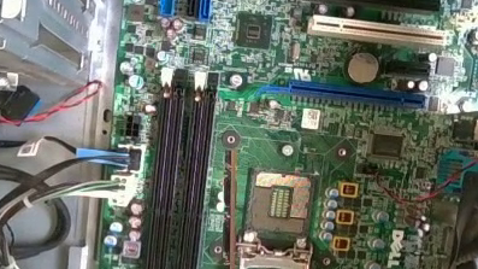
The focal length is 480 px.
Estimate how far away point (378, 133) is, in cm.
31.7
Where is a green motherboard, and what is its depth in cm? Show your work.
Position in the image: (294, 93)
Edges: (114, 125), (453, 170)
Size in the image = √((453 - 114)² + (170 - 125)²) = 342 px
True size ≈ 23.0 cm
Distance = focal length × true size / size in the image = 480 × 23.0 / 342 = 32.3 cm
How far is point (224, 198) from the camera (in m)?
0.310
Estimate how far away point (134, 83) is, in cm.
30.5
